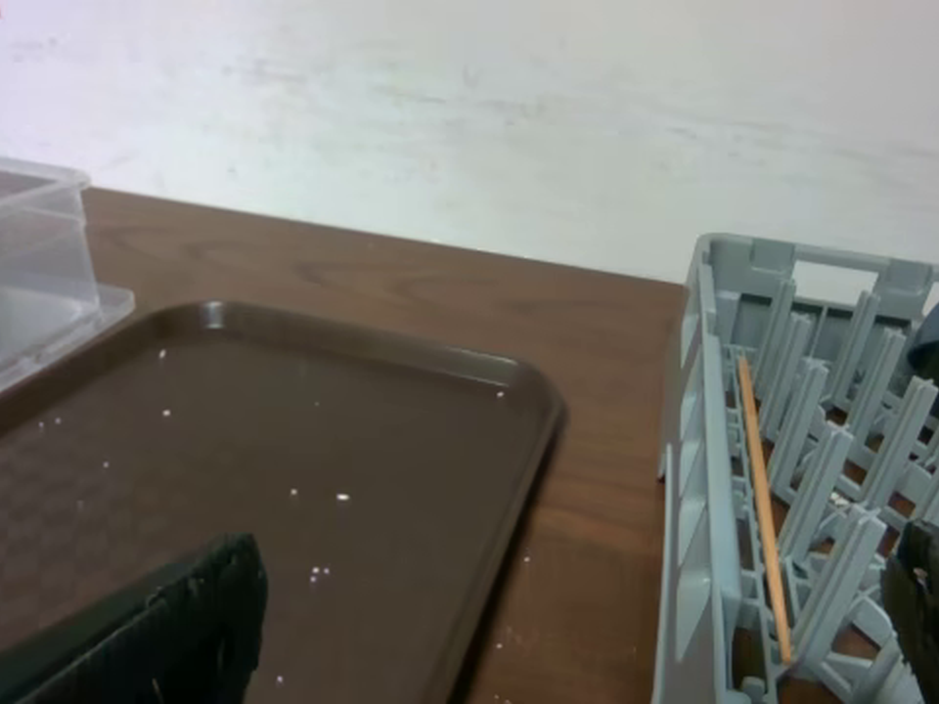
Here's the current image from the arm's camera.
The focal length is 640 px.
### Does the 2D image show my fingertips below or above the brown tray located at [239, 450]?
Below.

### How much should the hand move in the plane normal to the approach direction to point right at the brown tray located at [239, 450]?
Left 18.2 cm, then down 12.6 cm.

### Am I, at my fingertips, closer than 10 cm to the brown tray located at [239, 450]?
No.

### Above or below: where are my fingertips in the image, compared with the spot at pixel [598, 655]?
Above.

